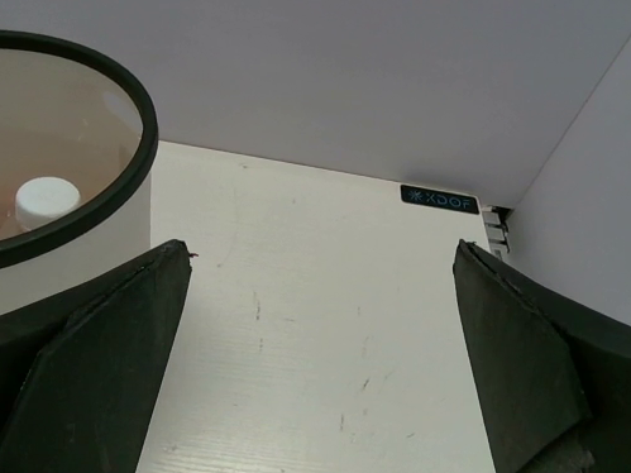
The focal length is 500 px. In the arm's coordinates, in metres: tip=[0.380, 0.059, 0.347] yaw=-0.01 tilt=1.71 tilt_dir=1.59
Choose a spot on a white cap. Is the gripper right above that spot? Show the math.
White cap: pixel (46, 197)
Spot straight below the gripper: below the image
Offset right in the image ≈ -0.138 m
Offset up in the image ≈ 0.095 m
Image right, in the arm's axes = (cos(yaw), sin(yaw)) = (cos(-0.01), sin(-0.01)) = (1.000, -0.010)
Image up, in the arm's axes = (-sin(yaw), cos(yaw)) = (0.010, 1.000)
Move = offset right × image right + offset up × image up = -0.138 × (1.000, -0.010) + 0.095 × (0.010, 1.000) = (-0.137, 0.096) m
New position = tip + move = (0.380, 0.059) + (-0.137, 0.096) = (0.243, 0.155) m
Length of the move = √((-0.137)² + 0.096²) = 0.167 m
Lined up (within 0.02 m)? 0.167 ≥ 0.02, so no
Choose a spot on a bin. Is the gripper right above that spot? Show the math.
Bin: pixel (51, 256)
Spot straight below the gripper: below the image
Offset right in the image ≈ -0.125 m
Offset up in the image ≈ 0.064 m
Image right, in the arm's axes = (cos(yaw), sin(yaw)) = (cos(-0.01), sin(-0.01)) = (1.000, -0.010)
Image up, in the arm's axes = (-sin(yaw), cos(yaw)) = (0.010, 1.000)
Move = offset right × image right + offset up × image up = -0.125 × (1.000, -0.010) + 0.064 × (0.010, 1.000) = (-0.124, 0.065) m
New position = tip + move = (0.380, 0.059) + (-0.124, 0.065) = (0.256, 0.124) m
Length of the move = √((-0.124)² + 0.065²) = 0.140 m
Lined up (within 0.02 m)? 0.140 ≥ 0.02, so no
